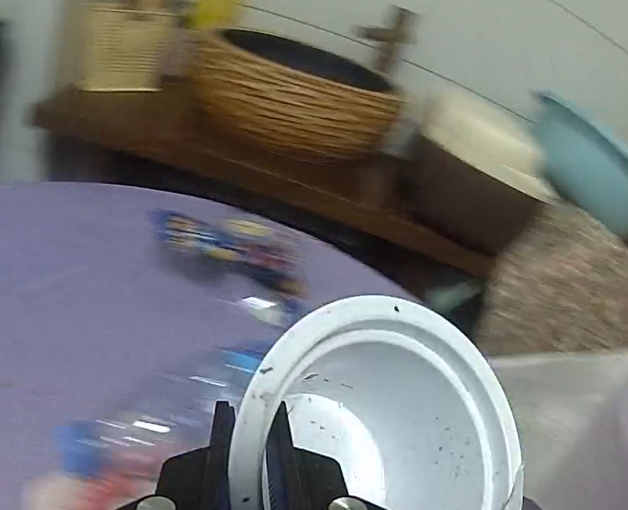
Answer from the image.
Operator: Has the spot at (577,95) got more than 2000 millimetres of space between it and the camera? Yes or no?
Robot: No
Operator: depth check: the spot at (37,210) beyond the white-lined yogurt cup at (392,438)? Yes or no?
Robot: Yes
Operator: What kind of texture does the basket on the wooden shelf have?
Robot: A woven, wicker-like texture
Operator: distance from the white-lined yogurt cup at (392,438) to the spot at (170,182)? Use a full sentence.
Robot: In the real scene, the white-lined yogurt cup at (392,438) and the spot at (170,182) are separated by 660 millimetres, point to point.
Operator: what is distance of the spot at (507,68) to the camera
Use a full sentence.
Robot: The distance between the lens and the spot at (507,68) is 982 millimetres.
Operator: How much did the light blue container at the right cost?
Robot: The photo can't show its price
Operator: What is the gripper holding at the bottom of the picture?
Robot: A white cup or small tub
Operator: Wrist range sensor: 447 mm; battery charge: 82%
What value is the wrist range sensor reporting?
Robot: 447 mm
